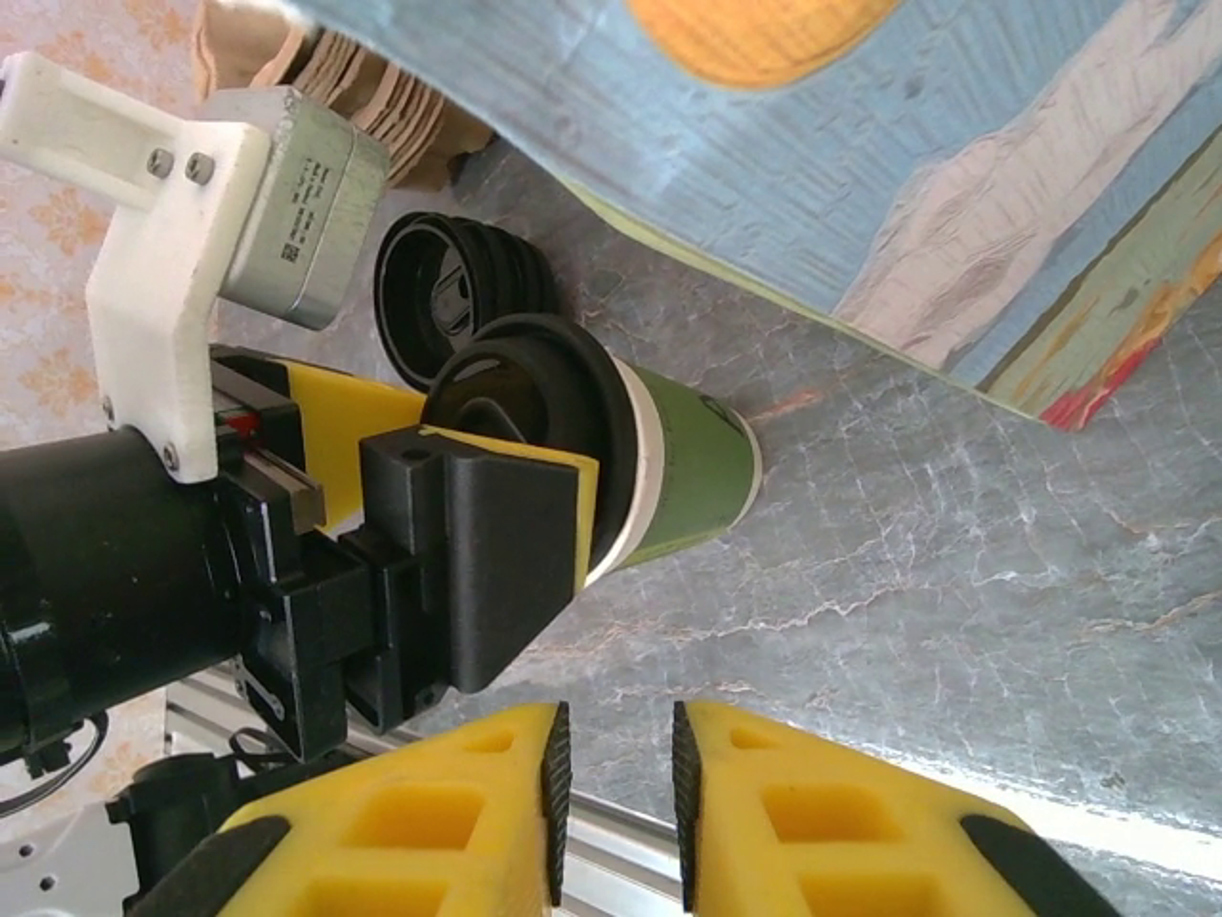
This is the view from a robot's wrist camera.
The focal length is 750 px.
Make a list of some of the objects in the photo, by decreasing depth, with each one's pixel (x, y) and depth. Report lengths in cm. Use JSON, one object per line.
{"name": "stack of black lids", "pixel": [440, 279], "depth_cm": 39.0}
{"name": "green paper cup", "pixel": [697, 463], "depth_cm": 26.1}
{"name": "painted canvas", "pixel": [1011, 201], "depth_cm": 10.0}

